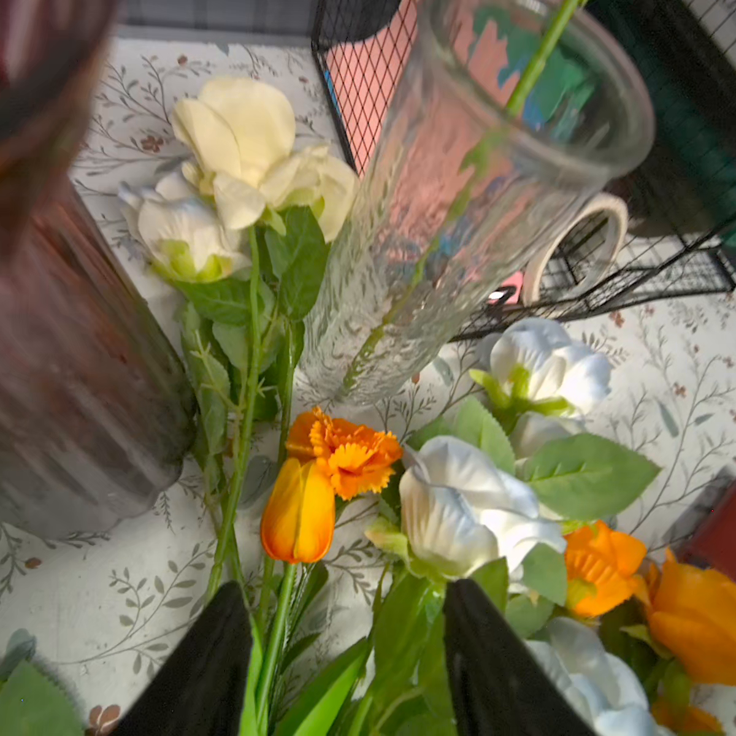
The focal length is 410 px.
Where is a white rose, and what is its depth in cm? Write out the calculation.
Location: (472, 519)
Edges: (435, 567), (504, 472)
Span in pixels = sqrt((504 - 435)^2 + (567 - 472)^2) = 117 px
Actual span ≈ 4.6 cm
Distance = focal length * actual span / span in pixels = 410 * 4.6 / 117 = 16.1 cm
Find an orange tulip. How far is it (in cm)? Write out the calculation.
Location: (300, 509)
Edges: (268, 503), (335, 522)
Span in pixels = sqrt((335 - 268)^2 + (522 - 503)^2) = 70 px
Actual span ≈ 3.2 cm
Distance = focal length * actual span / span in pixels = 410 * 3.2 / 70 = 18.7 cm
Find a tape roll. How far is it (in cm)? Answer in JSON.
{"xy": [574, 262], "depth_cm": 36.9}
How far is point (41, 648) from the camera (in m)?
0.189
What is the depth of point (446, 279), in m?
0.156
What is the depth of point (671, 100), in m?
0.308
